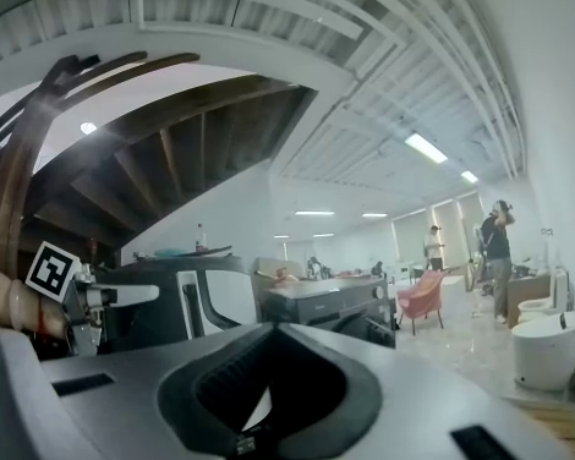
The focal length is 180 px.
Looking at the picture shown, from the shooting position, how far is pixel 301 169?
3173 mm

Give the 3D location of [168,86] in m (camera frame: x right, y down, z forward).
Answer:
(-0.707, -0.876, 0.816)

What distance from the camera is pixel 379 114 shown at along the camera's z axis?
198.9cm

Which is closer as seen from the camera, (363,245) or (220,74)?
(220,74)

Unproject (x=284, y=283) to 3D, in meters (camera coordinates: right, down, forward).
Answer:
(-0.024, 0.456, 1.532)

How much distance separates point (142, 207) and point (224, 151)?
0.923 metres

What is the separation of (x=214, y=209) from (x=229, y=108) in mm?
1197

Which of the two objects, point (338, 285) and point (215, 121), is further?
point (215, 121)

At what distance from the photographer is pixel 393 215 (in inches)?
182.56

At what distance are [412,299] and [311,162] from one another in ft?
8.633

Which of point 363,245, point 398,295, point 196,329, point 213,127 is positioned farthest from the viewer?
point 363,245

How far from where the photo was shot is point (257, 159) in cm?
233.2

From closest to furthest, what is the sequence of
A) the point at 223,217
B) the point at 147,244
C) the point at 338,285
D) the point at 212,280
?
1. the point at 212,280
2. the point at 338,285
3. the point at 147,244
4. the point at 223,217

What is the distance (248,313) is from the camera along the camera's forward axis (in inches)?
31.63

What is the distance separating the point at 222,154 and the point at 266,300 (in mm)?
1385

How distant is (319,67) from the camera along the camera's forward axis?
1134 mm

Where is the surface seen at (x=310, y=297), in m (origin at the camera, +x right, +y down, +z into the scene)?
(0.099, 0.293, 0.763)

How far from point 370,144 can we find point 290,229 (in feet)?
7.931

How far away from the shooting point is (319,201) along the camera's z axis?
4275mm

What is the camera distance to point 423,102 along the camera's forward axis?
170.7 centimetres

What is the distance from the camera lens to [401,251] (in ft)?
14.806

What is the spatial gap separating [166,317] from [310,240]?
389.7 centimetres

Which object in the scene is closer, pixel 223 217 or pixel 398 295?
pixel 223 217
